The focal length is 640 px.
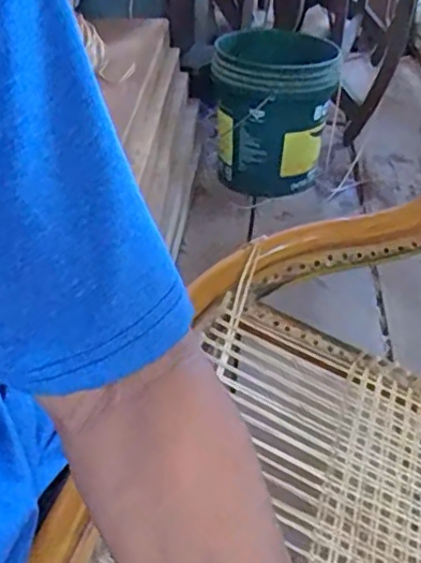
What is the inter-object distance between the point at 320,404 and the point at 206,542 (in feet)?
0.933

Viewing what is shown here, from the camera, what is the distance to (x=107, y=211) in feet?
0.830

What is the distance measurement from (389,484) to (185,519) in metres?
0.289

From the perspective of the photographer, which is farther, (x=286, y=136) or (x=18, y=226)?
(x=286, y=136)

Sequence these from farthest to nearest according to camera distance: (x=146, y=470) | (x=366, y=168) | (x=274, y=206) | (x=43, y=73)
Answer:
(x=366, y=168) → (x=274, y=206) → (x=146, y=470) → (x=43, y=73)

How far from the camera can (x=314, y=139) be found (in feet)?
4.898

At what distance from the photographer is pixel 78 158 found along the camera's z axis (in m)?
0.244

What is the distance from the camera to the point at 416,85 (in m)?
2.221

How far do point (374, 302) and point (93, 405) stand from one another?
3.387ft

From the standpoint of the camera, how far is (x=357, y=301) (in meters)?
1.258

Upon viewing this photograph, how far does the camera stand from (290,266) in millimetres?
593

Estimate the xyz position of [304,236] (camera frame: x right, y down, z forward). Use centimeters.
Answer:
(8.8, -4.2, 59.5)

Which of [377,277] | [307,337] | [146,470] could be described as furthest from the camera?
[377,277]

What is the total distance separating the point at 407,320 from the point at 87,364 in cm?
109.9

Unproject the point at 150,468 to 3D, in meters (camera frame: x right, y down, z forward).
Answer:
(-0.025, 0.079, 0.276)

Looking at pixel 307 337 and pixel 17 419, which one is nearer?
pixel 17 419

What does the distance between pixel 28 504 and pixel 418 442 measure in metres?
0.318

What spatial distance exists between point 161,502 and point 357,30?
217.9 cm

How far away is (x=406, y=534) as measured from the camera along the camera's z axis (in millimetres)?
479

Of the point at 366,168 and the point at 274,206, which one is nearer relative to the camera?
the point at 274,206

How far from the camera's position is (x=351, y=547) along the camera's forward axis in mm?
457

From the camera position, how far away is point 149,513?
0.890 feet

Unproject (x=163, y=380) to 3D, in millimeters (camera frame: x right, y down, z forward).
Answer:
(-21, 44, 288)
